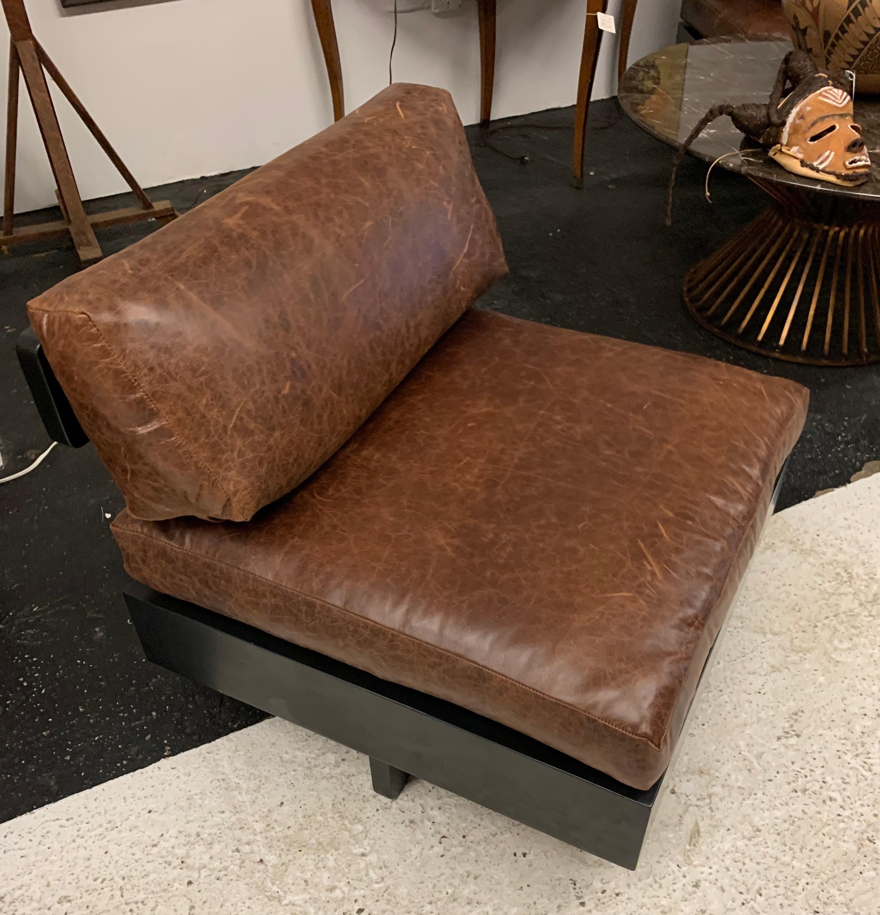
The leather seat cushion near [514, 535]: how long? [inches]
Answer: 30.4 in
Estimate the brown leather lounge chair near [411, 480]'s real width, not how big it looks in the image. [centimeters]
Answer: 58.9 cm
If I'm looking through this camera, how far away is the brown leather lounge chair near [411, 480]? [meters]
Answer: 1.643 m
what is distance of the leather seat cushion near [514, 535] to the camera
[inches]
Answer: 61.5 in
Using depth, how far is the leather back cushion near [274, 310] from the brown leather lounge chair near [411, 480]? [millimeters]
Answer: 280 mm
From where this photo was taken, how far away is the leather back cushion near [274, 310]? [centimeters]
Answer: 153.4 cm
